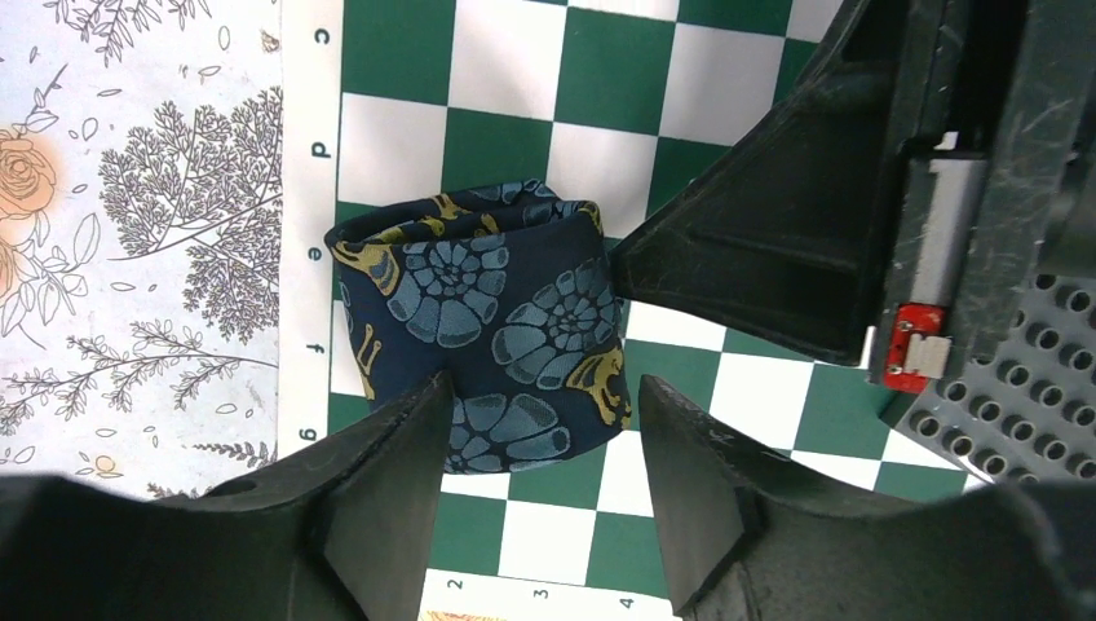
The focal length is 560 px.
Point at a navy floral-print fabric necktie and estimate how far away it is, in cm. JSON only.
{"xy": [477, 287], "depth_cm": 13.3}
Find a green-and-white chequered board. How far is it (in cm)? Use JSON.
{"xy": [595, 96], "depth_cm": 19.1}
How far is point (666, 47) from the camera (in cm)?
18.8
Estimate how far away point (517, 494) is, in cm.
22.7
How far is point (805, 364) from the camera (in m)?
0.214
